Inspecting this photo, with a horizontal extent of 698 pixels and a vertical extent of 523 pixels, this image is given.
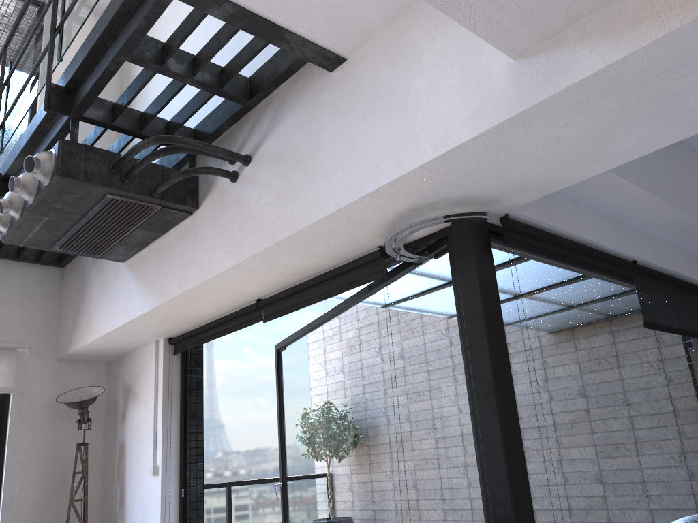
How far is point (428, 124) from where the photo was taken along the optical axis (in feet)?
6.70

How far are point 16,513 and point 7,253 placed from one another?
1.88 m

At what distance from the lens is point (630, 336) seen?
3319mm

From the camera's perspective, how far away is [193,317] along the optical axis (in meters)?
3.75

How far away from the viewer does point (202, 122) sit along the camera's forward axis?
10.6 feet

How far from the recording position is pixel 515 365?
8.16 feet

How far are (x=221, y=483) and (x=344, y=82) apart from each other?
519 cm

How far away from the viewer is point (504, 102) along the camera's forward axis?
1.82 meters

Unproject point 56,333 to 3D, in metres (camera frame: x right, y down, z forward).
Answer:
(-2.28, 0.49, 4.71)

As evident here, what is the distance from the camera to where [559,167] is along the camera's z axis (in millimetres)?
2136

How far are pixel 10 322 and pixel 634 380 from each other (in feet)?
14.0

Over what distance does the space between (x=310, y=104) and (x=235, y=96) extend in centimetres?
46

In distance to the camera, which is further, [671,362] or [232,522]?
[232,522]

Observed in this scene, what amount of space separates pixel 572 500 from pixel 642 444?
80 cm

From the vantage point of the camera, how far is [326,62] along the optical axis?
244cm

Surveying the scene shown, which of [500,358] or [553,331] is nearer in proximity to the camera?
[500,358]

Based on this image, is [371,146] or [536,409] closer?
[371,146]

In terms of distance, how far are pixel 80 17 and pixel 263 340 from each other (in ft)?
135

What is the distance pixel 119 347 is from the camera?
4.41 meters

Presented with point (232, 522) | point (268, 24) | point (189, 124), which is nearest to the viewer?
point (268, 24)

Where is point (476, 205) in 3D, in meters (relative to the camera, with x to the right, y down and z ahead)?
(0.51, -0.26, 2.41)

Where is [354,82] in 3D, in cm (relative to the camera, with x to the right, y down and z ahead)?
(2, -74, 238)

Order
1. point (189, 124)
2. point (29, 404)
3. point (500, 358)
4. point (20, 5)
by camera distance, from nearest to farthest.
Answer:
point (500, 358)
point (189, 124)
point (29, 404)
point (20, 5)
